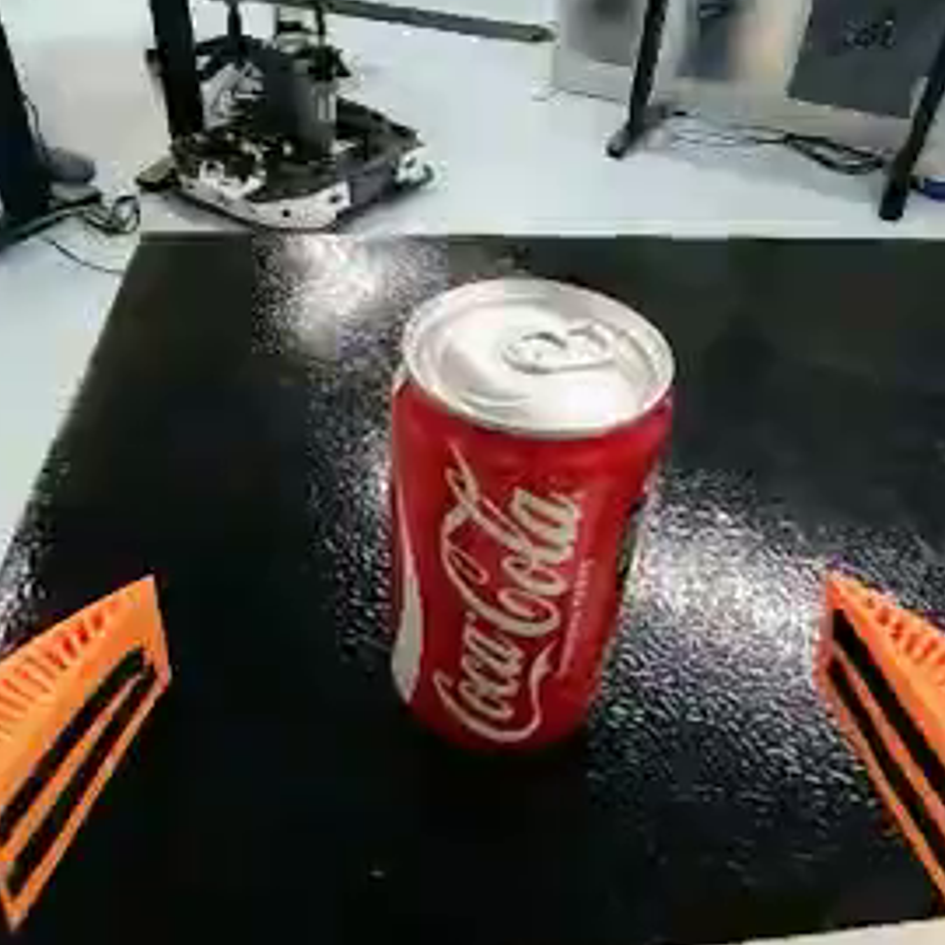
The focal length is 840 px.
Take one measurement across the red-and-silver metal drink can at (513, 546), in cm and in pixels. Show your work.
Physical size ≈ 11.8 cm
Endpoints: (488, 751), (547, 282)
Apparent size = √((547 - 488)² + (751 - 282)²) = 473 px
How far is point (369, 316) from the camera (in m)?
0.369
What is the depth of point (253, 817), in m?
0.197
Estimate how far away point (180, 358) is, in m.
0.331
